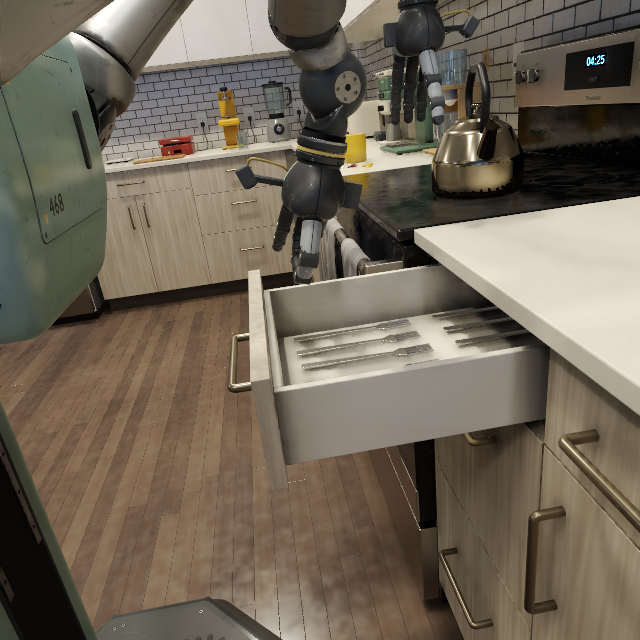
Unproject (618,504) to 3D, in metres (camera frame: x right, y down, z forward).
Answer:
(0.222, 0.137, 0.383)

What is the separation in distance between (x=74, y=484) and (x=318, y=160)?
1668mm

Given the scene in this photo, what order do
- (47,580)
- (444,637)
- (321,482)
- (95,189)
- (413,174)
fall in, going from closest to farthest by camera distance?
(95,189)
(47,580)
(444,637)
(413,174)
(321,482)

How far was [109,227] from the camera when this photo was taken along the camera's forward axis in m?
3.198

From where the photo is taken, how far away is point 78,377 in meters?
2.592

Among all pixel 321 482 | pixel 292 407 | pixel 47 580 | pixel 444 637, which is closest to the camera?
pixel 292 407

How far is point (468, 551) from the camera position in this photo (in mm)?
902

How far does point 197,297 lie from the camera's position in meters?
3.521

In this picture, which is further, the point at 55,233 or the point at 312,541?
the point at 312,541

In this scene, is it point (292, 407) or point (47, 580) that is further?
point (47, 580)

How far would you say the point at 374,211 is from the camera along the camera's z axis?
1.019 metres

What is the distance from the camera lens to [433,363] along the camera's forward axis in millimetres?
541

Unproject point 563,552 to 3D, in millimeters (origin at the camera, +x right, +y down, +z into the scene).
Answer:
(263, 251, 558)

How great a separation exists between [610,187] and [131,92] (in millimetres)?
848

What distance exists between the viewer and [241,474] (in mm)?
1748

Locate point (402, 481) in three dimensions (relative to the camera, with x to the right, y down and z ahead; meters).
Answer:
(0.191, 0.373, 1.192)

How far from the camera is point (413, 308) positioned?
0.864 meters

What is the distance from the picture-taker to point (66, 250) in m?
0.488

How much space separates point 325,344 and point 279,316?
0.091m

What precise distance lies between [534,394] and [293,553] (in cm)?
105.9

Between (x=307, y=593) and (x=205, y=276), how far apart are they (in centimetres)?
242.5

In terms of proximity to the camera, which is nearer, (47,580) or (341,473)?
(47,580)

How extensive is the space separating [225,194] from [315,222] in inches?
108.71
